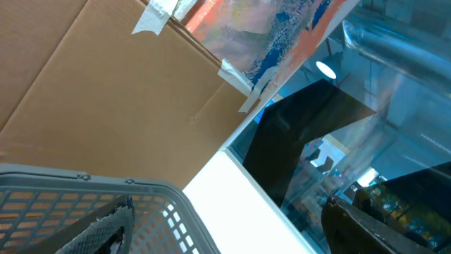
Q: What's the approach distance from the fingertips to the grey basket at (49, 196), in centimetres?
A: Around 22.6 centimetres.
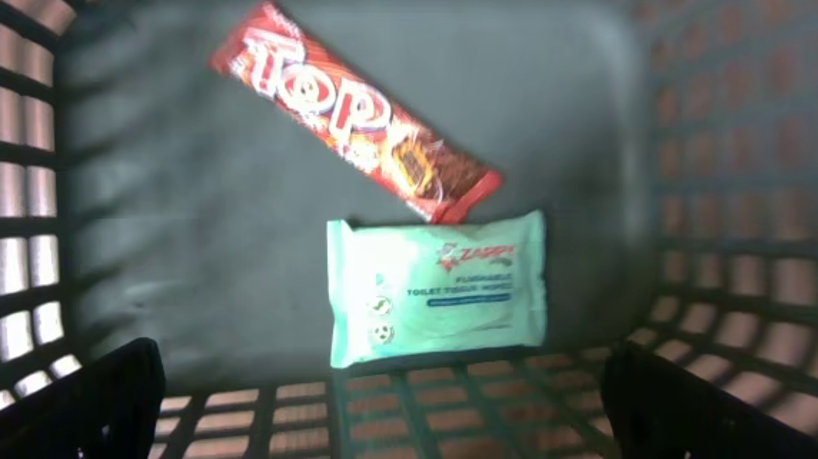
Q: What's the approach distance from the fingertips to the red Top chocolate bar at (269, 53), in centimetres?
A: Around 20.1 centimetres.
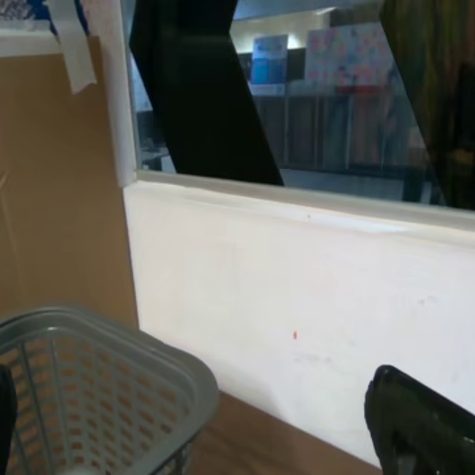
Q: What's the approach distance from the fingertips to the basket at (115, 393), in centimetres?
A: Around 29.6 centimetres.
